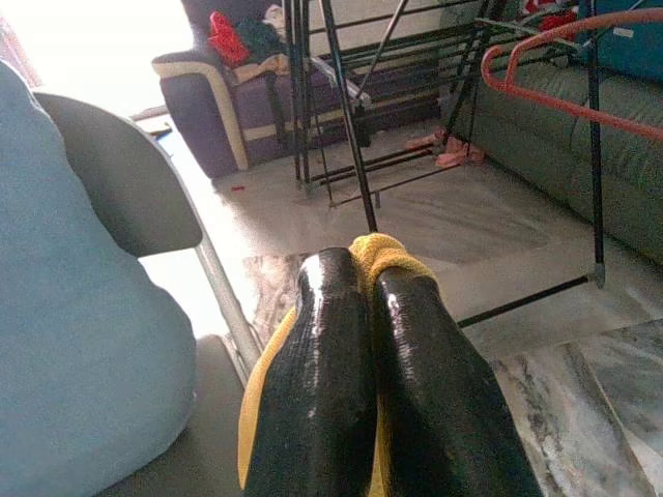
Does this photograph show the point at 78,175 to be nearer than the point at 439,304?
No

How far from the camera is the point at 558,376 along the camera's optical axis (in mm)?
895

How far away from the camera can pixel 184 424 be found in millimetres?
453

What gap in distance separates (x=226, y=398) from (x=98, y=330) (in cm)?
18.1

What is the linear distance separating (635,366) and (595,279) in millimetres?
235

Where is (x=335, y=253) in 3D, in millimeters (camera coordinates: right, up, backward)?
(0, -1, -88)

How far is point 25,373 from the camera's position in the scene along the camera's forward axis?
348 millimetres

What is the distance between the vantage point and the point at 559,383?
2.896ft

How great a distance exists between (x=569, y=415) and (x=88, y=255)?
34.69 inches

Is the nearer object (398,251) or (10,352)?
(398,251)

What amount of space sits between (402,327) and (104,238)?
0.374 metres

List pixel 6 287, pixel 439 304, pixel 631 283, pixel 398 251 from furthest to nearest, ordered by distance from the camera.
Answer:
pixel 631 283 > pixel 6 287 > pixel 398 251 > pixel 439 304

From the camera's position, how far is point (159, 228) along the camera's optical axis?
0.428 m

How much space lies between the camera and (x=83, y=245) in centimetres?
35.5

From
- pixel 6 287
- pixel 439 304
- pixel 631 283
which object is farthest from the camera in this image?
pixel 631 283

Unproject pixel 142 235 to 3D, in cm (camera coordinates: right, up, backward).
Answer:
(-19.4, 1.3, -42.3)

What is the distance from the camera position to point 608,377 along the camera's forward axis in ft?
2.893

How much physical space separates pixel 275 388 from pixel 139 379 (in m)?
0.388

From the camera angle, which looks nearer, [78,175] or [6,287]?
[6,287]

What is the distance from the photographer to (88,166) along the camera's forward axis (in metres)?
0.399

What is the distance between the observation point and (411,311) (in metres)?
0.070

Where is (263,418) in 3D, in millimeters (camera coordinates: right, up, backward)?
(-11, -25, -62)

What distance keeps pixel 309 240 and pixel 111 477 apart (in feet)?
3.224
